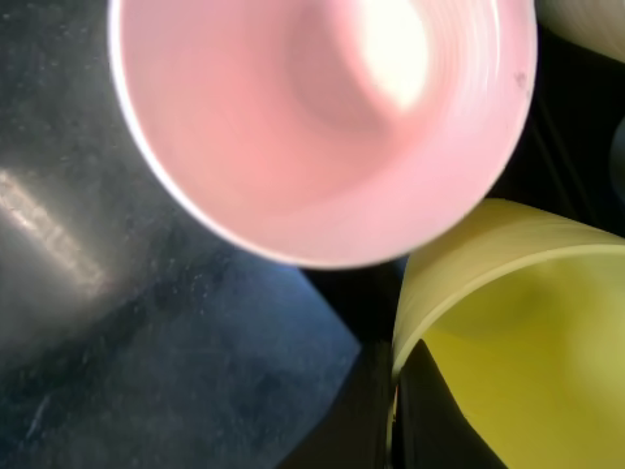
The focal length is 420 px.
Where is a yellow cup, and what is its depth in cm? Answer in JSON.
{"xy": [604, 373], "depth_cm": 12.2}
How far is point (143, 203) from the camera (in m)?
0.17
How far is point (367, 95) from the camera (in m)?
0.15
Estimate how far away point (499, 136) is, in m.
0.08
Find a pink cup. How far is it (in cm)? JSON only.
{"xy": [326, 112], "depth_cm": 14.7}
